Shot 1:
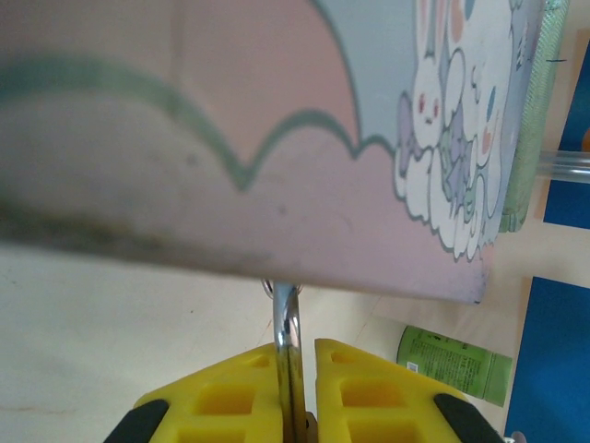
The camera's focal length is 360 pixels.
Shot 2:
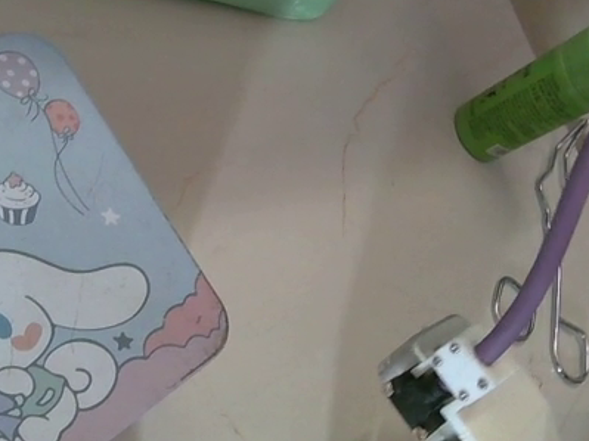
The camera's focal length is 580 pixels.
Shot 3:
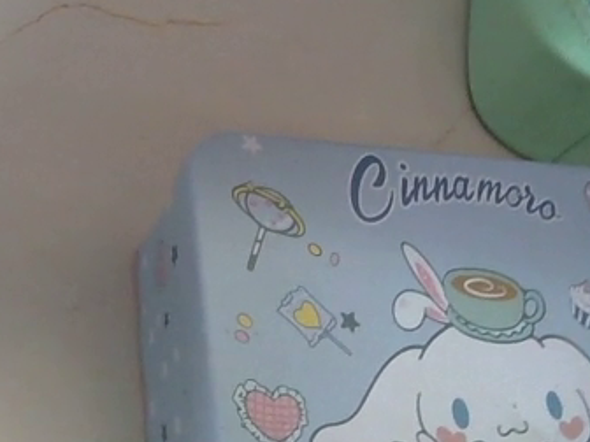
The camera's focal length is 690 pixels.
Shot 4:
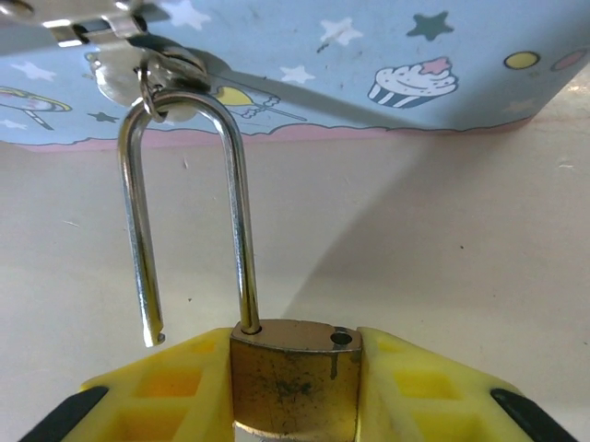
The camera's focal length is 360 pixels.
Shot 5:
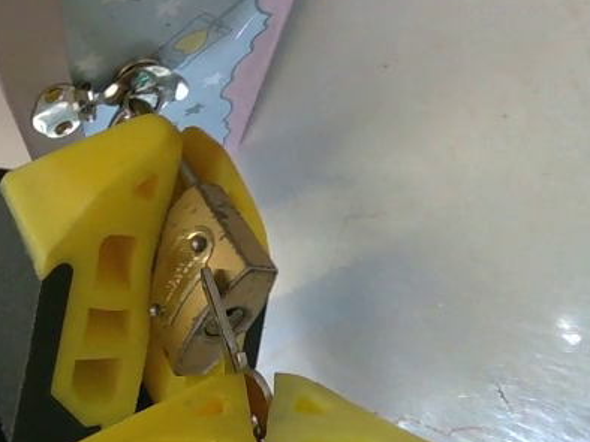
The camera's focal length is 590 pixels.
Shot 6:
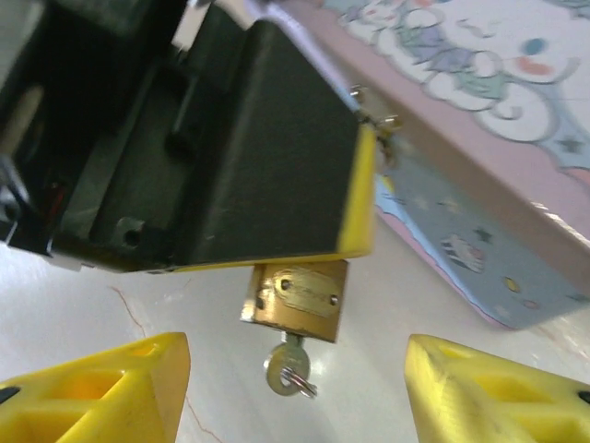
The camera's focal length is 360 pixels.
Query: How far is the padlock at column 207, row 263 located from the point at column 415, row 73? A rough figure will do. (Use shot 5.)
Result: ~6 cm
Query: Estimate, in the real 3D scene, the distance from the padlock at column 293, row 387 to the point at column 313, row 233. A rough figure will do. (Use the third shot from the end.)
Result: ~4 cm
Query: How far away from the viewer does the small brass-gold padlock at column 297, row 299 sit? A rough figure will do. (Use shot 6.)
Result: ~10 cm
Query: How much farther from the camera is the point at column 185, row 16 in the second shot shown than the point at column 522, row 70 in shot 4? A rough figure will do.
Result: 27 cm
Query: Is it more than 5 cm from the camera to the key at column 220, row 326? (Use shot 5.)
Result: yes
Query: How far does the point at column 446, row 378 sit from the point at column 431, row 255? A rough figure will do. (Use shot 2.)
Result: ~20 cm
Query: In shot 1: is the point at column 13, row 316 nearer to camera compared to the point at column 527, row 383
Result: yes
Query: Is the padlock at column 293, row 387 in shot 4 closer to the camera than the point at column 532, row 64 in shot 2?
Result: yes
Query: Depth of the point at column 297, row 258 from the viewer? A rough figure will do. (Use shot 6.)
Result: ~8 cm
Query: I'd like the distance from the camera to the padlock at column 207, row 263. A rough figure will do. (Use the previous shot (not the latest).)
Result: ~11 cm
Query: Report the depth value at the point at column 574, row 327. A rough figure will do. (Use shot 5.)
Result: ~12 cm
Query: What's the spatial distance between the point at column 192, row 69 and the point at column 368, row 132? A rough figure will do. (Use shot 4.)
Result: ~5 cm
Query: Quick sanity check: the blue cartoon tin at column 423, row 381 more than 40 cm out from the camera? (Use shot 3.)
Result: no
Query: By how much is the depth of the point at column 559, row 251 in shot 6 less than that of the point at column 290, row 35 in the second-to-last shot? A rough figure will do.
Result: 8 cm
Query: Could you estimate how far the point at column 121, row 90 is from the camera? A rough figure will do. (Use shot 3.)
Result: ~27 cm
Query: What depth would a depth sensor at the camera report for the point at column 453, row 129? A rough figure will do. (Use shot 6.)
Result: ~10 cm
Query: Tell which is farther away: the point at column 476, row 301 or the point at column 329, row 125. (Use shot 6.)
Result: the point at column 476, row 301
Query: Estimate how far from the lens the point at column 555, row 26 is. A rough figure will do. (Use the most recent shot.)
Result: ~11 cm
